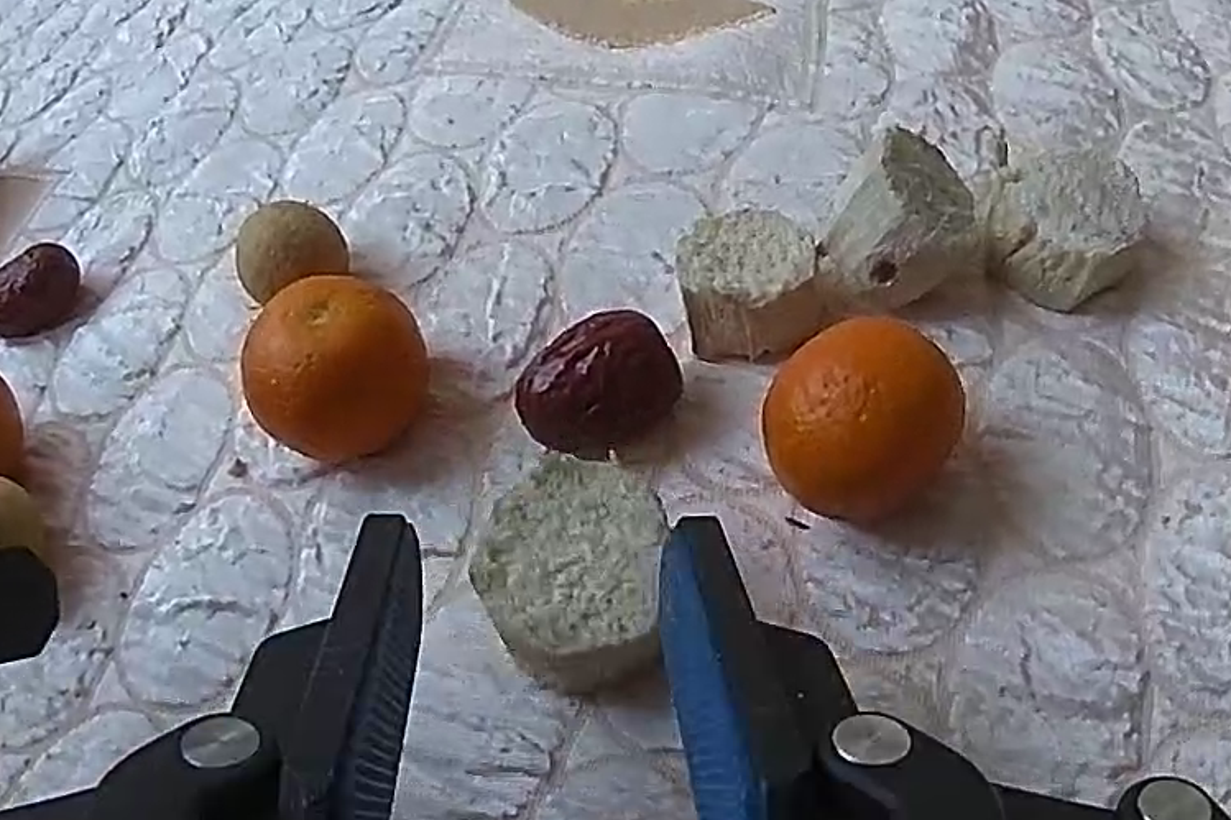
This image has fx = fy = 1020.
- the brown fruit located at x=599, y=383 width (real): 2.8 cm.
